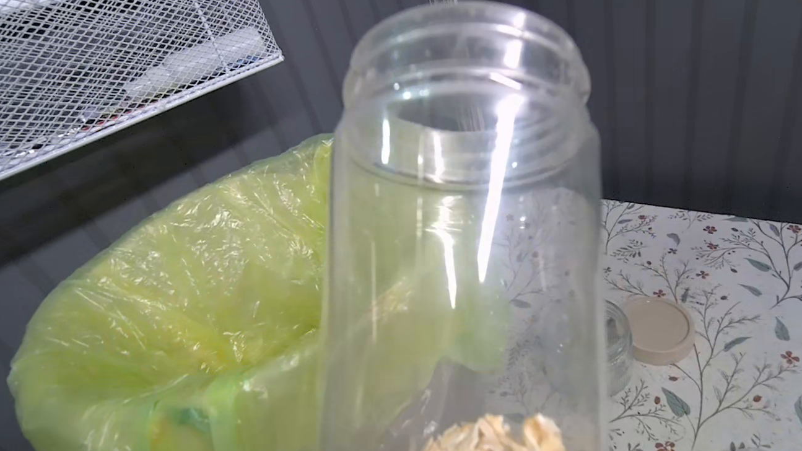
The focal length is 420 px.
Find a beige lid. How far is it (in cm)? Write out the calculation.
Pixel: (659, 319)
Opposite edges: (655, 297), (668, 364)
Size in the image = sqrt((668 - 655)^2 + (364 - 297)^2) = 68 px
Actual size: about 7.9 cm
Distance from the camera = focal length * actual size / size in the image = 420 * 7.9 / 68 = 48.8 cm
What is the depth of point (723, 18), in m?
0.52
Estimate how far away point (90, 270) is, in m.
0.28
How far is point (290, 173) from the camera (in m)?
0.37
